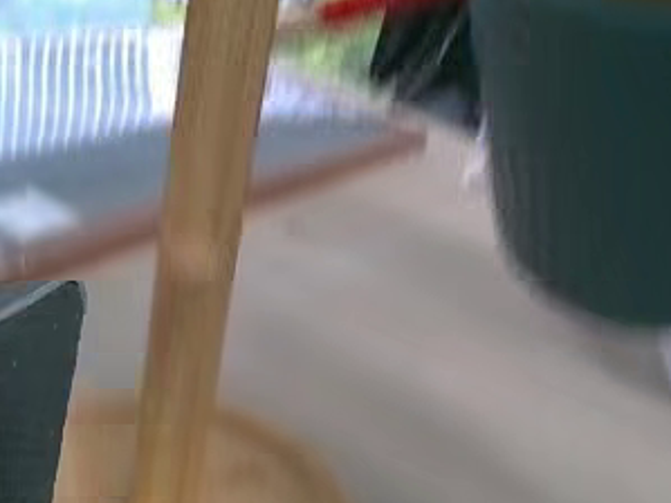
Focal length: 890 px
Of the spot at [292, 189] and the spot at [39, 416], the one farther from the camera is the spot at [292, 189].
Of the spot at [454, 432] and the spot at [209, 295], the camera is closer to the spot at [209, 295].
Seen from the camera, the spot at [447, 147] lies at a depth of 64 centimetres.
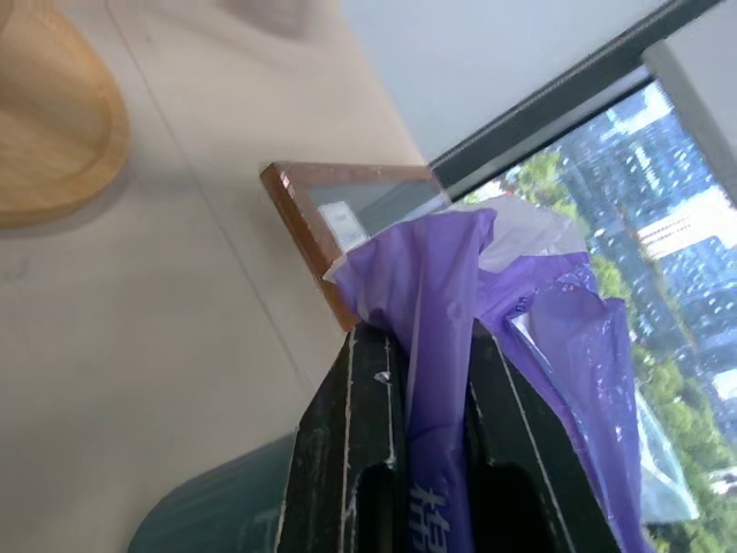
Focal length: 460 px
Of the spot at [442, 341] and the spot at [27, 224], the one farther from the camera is the spot at [27, 224].
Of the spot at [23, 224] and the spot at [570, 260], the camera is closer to the spot at [570, 260].
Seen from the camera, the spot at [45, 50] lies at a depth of 20 centimetres.
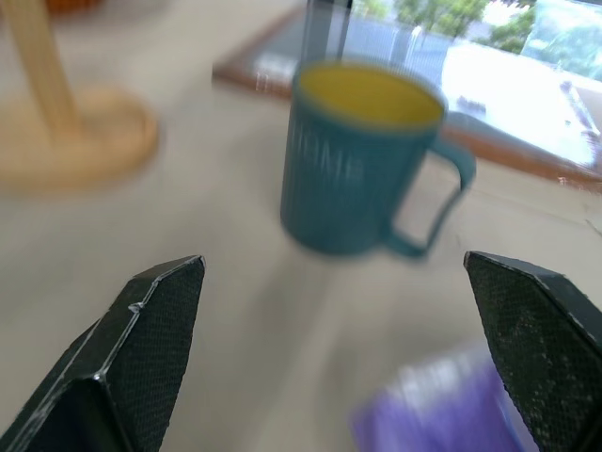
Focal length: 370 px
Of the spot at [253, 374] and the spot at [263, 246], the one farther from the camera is the spot at [263, 246].
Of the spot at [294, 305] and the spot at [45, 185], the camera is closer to the spot at [294, 305].
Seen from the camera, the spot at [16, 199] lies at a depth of 21 centimetres.
